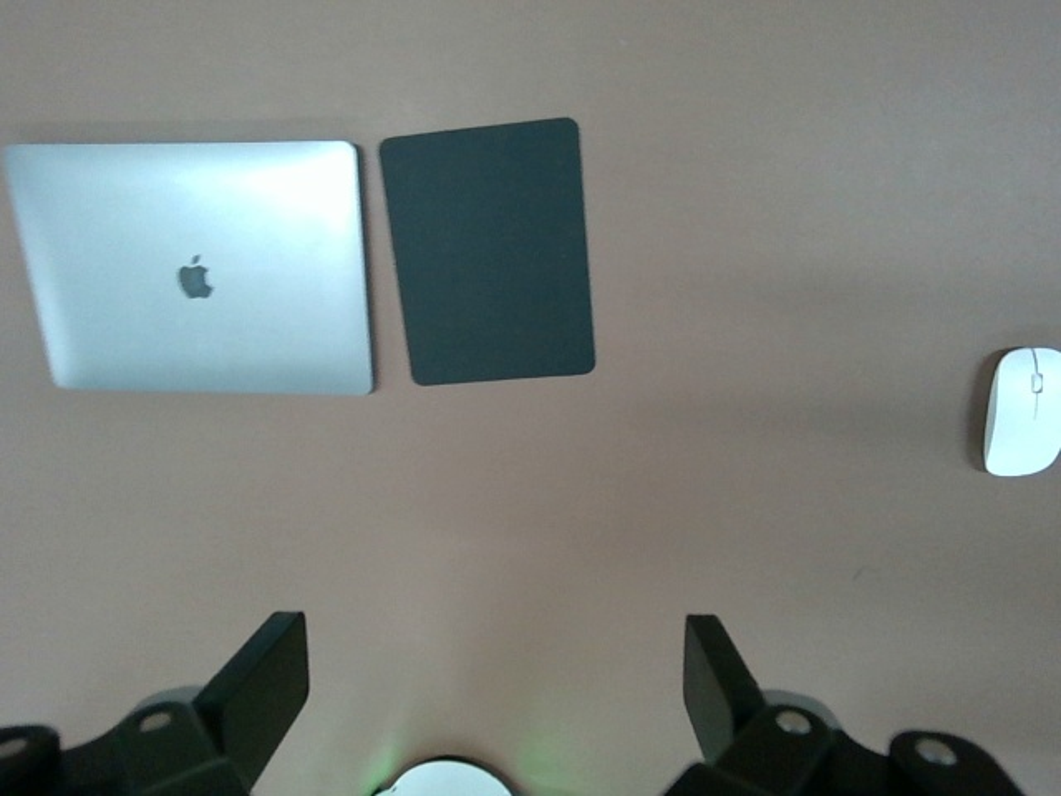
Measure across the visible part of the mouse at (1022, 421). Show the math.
Actual size ≈ 11.2 cm
Edge pixels: (1022, 347), (1022, 475)
Apparent size = 475 - 347 = 128 px
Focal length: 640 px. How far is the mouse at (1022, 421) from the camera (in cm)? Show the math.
Distance = focal length · actual size / apparent size = 640 · 11.2 / 128 = 56.0 cm
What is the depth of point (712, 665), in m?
0.127
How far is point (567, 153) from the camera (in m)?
0.513
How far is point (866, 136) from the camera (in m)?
0.494
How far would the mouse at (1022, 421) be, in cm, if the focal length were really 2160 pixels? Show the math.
Distance = focal length · actual size / apparent size = 2160 · 11.2 / 128 = 189.0 cm
